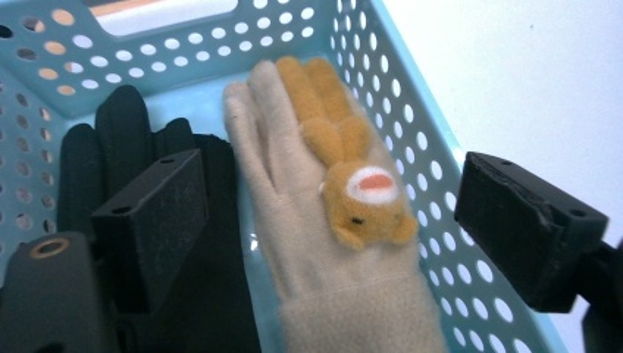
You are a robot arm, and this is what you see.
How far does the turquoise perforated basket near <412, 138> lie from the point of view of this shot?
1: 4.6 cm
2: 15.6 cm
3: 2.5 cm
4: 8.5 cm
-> 2: 15.6 cm
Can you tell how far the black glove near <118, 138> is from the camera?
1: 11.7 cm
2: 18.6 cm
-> 2: 18.6 cm
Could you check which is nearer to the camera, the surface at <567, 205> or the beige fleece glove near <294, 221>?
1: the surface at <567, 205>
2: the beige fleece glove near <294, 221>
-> 1: the surface at <567, 205>
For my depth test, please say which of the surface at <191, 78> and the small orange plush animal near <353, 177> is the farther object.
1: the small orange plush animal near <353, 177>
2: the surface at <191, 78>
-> 2: the surface at <191, 78>
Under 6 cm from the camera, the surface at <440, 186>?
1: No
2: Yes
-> 1: No
